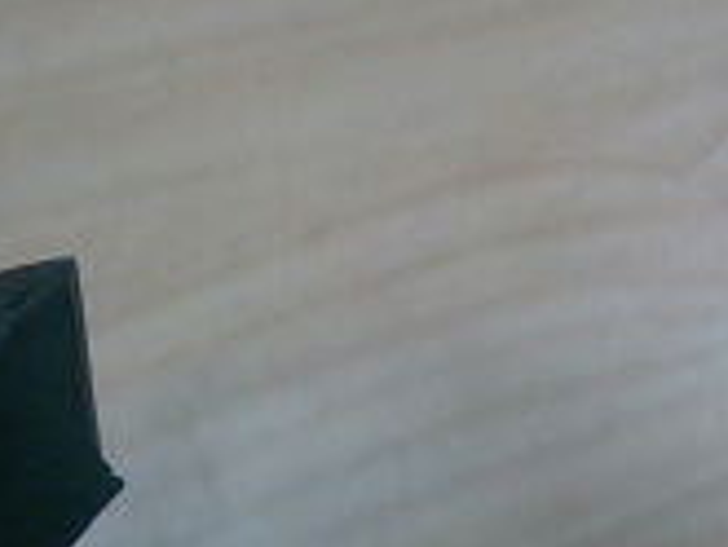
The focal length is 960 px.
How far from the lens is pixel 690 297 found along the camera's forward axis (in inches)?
5.94

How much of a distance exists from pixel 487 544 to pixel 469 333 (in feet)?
0.11

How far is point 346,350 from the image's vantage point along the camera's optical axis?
0.487ft

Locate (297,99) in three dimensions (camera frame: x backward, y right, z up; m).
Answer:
(-0.181, -0.012, 0.032)

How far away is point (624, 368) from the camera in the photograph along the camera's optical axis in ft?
0.47

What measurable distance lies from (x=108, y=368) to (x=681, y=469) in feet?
0.28

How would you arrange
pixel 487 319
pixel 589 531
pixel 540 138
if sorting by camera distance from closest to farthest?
1. pixel 589 531
2. pixel 487 319
3. pixel 540 138

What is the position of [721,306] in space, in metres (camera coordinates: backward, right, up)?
(-0.150, 0.058, -0.005)

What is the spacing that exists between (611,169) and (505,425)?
0.179 ft

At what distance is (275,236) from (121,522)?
5.2cm

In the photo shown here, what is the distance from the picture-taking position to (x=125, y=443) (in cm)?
14.1

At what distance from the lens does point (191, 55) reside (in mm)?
189

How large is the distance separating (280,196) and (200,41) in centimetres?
4.4

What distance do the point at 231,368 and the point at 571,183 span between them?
66mm

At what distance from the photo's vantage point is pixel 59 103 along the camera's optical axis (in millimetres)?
182

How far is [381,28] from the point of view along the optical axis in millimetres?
192

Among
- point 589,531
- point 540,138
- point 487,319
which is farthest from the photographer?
point 540,138

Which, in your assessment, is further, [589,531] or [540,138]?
[540,138]

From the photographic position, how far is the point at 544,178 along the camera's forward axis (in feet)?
0.55

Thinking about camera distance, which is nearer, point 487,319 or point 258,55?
point 487,319

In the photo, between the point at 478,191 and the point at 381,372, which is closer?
the point at 381,372

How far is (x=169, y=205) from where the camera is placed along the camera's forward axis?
167mm

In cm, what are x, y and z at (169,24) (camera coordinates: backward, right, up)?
(-19.5, -3.8, 4.9)
